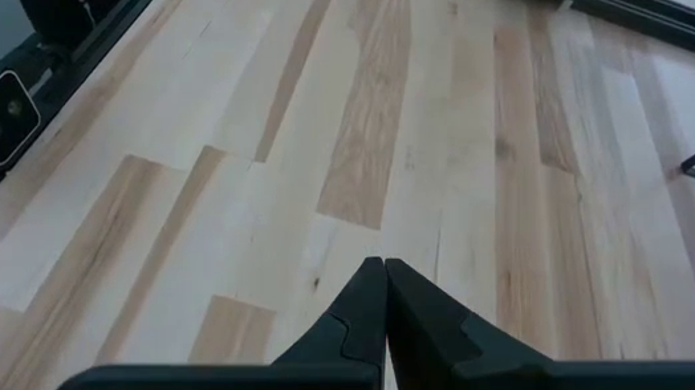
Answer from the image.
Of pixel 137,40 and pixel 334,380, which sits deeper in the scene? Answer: Pixel 137,40.
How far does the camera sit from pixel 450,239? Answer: 30.3cm, roughly.
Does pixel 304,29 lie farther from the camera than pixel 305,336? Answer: Yep
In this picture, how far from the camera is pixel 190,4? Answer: Its depth is about 36.9cm.
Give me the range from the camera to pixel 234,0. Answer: 38.7cm.
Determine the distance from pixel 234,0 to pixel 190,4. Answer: The distance is about 3.9cm.
